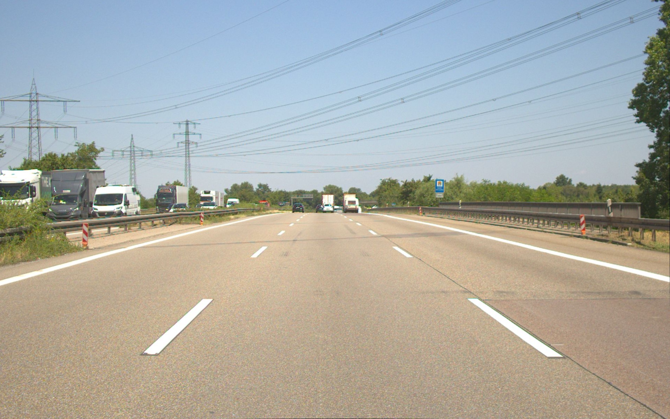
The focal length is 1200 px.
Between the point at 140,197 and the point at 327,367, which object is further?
the point at 140,197

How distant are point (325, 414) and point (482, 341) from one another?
4579 millimetres

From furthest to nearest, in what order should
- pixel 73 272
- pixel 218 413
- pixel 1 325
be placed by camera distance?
1. pixel 73 272
2. pixel 1 325
3. pixel 218 413

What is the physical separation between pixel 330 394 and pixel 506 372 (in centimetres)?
194

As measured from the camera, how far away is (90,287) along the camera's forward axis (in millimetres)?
19929

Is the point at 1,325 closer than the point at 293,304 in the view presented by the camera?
Yes

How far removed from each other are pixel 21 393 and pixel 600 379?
473cm

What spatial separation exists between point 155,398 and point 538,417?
2829 mm

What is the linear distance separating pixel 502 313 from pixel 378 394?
652 cm

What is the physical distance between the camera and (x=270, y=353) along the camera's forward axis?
458 inches

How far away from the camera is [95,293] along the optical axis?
18.5 metres

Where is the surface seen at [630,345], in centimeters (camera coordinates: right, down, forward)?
(302, 142, 1216)

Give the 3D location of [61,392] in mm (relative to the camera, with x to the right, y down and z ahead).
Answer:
(-2094, 1436, 9216)

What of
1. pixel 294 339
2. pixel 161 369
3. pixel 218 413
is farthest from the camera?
pixel 294 339

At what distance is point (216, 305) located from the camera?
16.9 m

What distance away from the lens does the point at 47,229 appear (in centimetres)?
3143

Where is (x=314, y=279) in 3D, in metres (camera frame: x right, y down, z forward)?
(-0.33, 1.35, 21.75)

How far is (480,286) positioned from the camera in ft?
65.7

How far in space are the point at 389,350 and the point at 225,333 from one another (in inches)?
85.4

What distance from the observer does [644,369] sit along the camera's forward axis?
10571 mm

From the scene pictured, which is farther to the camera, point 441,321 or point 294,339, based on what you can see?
point 441,321

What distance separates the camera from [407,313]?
15.5 metres

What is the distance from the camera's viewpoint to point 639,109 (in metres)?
58.7
